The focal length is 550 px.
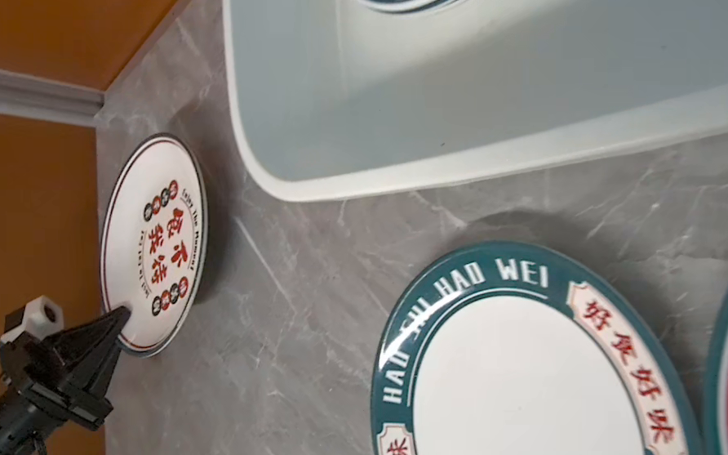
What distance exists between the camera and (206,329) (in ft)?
1.77

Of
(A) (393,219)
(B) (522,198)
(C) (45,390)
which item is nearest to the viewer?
(B) (522,198)

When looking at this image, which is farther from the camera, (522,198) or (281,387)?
(281,387)

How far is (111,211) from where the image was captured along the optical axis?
640mm

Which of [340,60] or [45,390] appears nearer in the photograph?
[340,60]

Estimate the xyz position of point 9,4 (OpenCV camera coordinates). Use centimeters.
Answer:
(-40.9, -24.0, 65.7)

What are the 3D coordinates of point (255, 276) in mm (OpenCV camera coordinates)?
(-93, 40, 474)

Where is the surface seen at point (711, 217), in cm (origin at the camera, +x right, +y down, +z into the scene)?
(13.6, -0.3, 21.1)

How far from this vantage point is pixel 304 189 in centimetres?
26.2

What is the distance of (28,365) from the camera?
0.50m

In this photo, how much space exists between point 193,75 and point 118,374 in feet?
1.28

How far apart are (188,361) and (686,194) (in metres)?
0.49

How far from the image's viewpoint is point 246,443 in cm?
47.3

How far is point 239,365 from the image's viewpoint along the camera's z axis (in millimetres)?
487

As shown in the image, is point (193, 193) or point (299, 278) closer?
point (299, 278)

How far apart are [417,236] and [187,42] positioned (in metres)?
0.39

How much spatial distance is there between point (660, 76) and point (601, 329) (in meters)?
0.10

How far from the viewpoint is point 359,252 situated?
371 millimetres

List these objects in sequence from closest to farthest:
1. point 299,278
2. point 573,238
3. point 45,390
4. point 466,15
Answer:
point 573,238
point 466,15
point 299,278
point 45,390

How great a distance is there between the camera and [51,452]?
0.75 m

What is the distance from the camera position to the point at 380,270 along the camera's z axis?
0.35 meters

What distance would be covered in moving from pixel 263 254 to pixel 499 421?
0.25m

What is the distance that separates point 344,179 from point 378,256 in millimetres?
125
